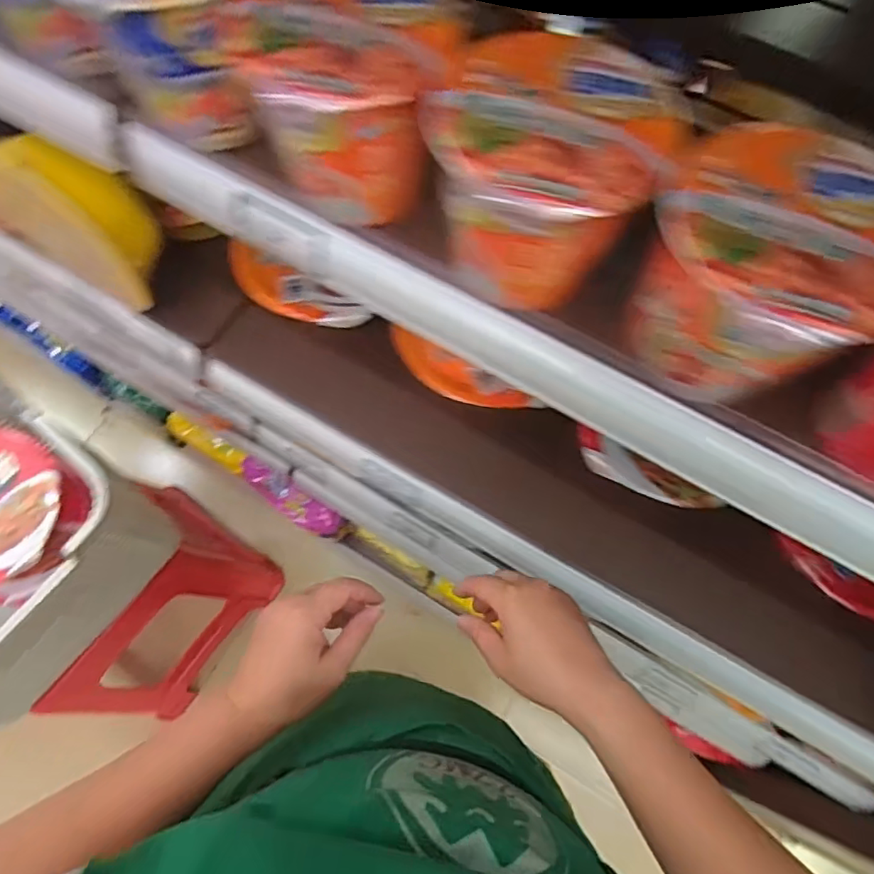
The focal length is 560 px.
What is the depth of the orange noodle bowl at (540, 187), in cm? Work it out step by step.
Opposite edges: (545, 29), (545, 312)
Physical size: about 14.7 cm
Size in the image = 312 - 29 = 283 px
Distance = focal length * physical size / size in the image = 560 * 14.7 / 283 = 29.1 cm
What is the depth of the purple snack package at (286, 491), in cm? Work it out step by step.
Opposite edges: (242, 463), (339, 533)
Physical size: about 24.3 cm
Size in the image = sqrt((339 - 242)^2 + (533 - 463)^2) = 120 px
Distance = focal length * physical size / size in the image = 560 * 24.3 / 120 = 113.4 cm
